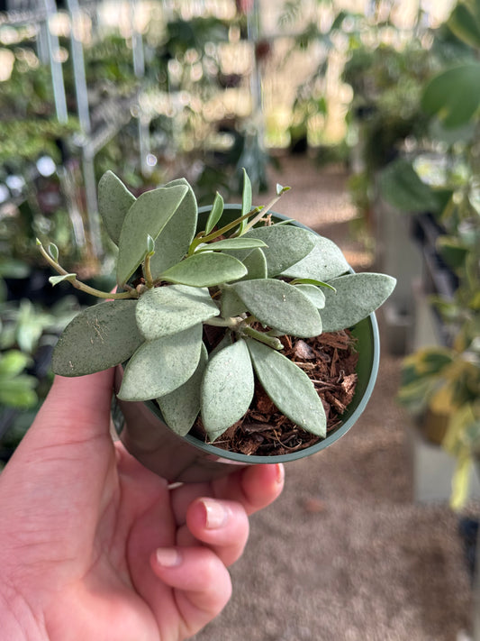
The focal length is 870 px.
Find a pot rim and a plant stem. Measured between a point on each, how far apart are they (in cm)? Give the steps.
Pot rim: pixel (317, 445), depth ≈ 31.9 cm
Plant stem: pixel (83, 285), depth ≈ 29.1 cm
Gap in the image plane ≈ 10.0 cm
Depth gap = 31.9 − 29.1 = 2.8 cm
Distance = √(gap in the image plane² + depth gap²) = √(10.0² + 2.8²) = 10.4 cm
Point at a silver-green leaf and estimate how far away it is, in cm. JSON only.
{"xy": [145, 224], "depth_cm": 28.9}
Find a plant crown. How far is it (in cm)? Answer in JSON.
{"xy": [210, 293], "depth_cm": 32.5}
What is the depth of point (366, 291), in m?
0.318
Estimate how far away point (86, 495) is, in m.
0.385
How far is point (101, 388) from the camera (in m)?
0.378
